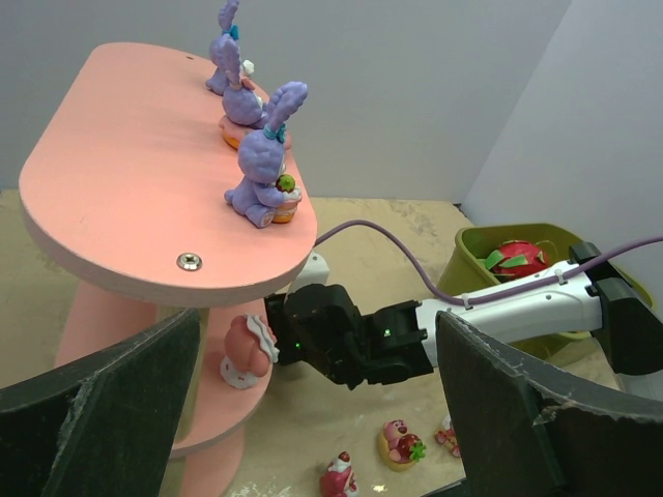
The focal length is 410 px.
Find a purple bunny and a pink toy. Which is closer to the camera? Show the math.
Purple bunny: pixel (256, 197), depth ≈ 25.8 cm
Pink toy: pixel (337, 481), depth ≈ 45.9 cm
Comparison: 25.8 < 45.9
Answer: purple bunny
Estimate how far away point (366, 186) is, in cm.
108.6
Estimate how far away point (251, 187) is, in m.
0.26
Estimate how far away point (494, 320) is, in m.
0.42
